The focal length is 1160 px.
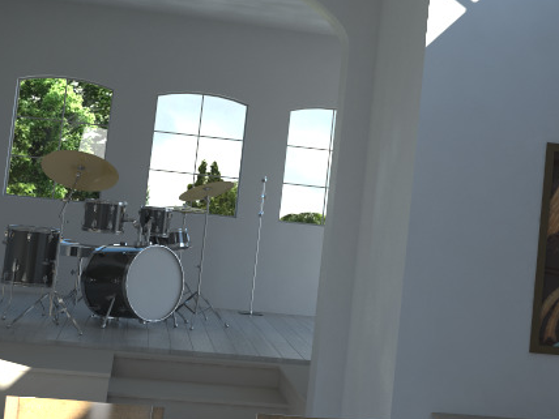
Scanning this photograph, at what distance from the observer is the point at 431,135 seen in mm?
5685

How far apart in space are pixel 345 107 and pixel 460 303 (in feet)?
5.52

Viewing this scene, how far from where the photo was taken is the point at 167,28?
1191cm

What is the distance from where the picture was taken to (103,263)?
31.8ft

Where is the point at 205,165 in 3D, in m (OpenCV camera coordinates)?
(-0.76, -0.47, 12.08)

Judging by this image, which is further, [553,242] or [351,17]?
[351,17]

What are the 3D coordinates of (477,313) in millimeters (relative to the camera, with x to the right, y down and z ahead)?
(975, 512, 5727)

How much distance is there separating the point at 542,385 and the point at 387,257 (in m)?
1.01

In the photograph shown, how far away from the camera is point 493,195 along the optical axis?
573cm

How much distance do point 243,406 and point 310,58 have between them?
514cm

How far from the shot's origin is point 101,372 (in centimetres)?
749

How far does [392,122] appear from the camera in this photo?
6284 mm

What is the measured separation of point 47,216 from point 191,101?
6.06ft

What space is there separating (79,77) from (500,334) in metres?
7.10

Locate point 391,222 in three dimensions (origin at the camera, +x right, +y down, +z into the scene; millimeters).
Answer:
(586, 67, 6076)

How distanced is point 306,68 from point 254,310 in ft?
8.39

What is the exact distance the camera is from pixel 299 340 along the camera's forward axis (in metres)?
9.94

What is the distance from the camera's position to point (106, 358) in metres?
8.12

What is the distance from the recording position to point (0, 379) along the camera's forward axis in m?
7.42

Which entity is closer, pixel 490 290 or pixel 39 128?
pixel 490 290

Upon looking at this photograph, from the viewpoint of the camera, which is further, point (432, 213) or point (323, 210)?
point (323, 210)

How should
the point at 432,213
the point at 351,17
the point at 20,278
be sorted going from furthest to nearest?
1. the point at 20,278
2. the point at 351,17
3. the point at 432,213

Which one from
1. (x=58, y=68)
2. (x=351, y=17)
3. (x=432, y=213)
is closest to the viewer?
(x=432, y=213)
